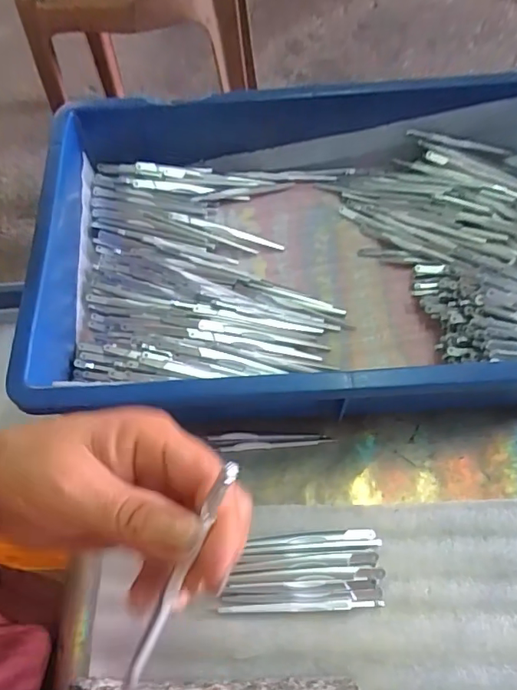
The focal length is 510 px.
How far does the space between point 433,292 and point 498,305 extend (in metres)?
0.06

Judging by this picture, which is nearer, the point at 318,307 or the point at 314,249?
the point at 318,307

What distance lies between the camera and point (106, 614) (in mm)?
303

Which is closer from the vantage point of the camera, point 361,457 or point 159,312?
point 361,457

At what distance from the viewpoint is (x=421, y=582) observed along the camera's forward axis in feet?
1.02

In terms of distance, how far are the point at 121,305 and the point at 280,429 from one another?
0.546 ft

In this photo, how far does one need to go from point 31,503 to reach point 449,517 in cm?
26.8

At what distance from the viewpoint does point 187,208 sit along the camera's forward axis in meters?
0.48

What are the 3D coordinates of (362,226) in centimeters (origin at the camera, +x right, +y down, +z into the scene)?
(9.1, -9.9, 47.7)

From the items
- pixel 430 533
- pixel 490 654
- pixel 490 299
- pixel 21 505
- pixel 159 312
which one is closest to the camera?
pixel 21 505

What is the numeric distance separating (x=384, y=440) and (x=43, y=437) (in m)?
0.25

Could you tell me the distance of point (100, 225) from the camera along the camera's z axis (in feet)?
1.55

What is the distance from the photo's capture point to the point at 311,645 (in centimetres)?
29.1

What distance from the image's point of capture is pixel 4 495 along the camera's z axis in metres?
0.20

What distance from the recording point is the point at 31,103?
155.6cm

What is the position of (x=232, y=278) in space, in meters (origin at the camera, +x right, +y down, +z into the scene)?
(-0.022, -0.051, 0.440)

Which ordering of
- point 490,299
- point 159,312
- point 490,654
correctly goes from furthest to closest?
point 159,312 → point 490,299 → point 490,654

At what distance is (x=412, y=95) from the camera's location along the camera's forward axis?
46.7 centimetres

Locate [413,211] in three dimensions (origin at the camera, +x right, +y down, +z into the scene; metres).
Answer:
(0.132, -0.108, 0.465)

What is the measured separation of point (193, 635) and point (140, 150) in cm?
40.5

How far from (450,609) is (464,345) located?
17.6 centimetres

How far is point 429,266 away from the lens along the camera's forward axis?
434mm

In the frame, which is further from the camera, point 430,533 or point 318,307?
point 318,307
